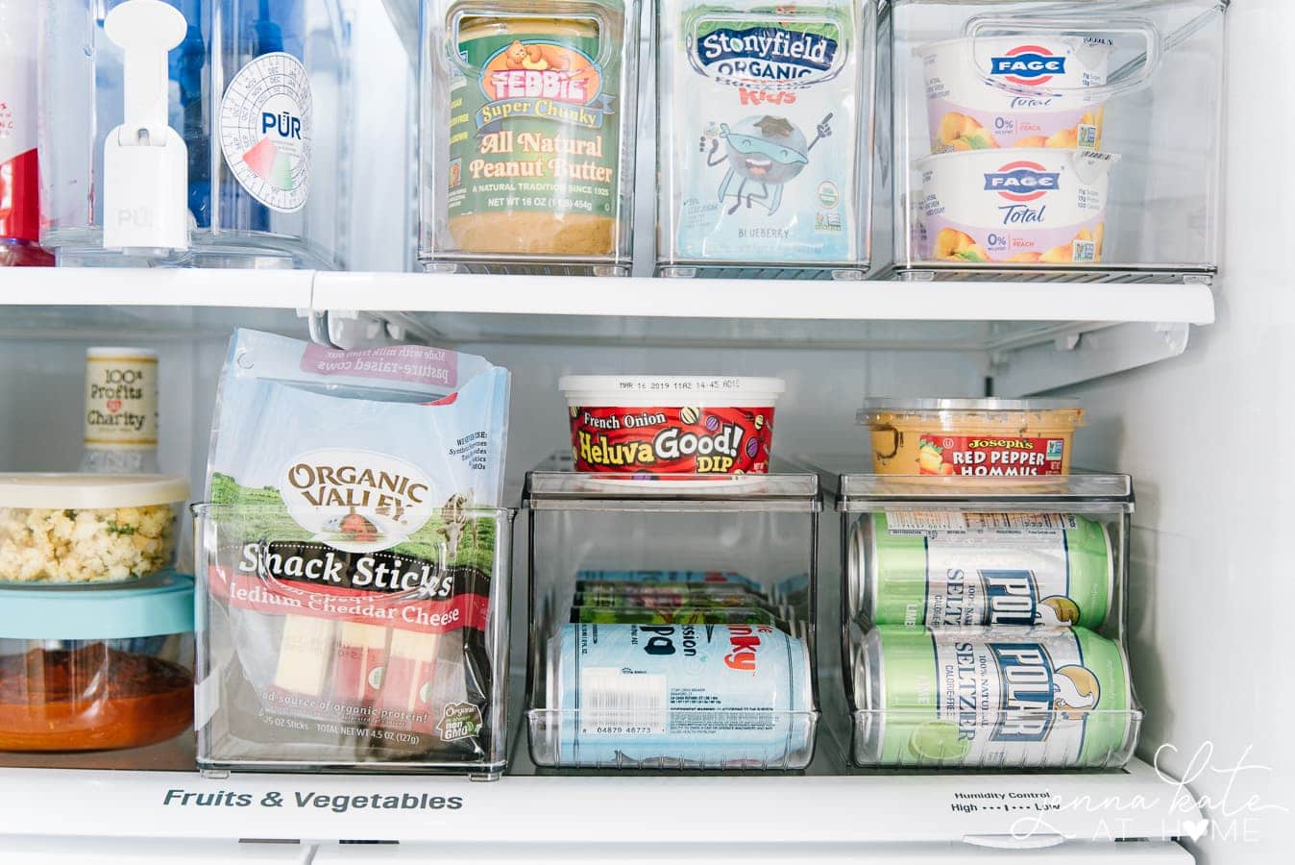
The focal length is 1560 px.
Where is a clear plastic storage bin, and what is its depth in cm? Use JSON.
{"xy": [353, 642], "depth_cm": 72.9}
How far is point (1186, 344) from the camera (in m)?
0.76
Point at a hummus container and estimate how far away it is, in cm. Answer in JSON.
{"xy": [970, 435], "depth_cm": 78.7}
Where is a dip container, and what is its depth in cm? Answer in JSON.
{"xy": [670, 425], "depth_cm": 77.6}
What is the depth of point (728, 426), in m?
0.78
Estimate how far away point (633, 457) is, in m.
0.78
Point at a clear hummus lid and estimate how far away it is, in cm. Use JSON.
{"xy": [966, 407], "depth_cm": 78.8}
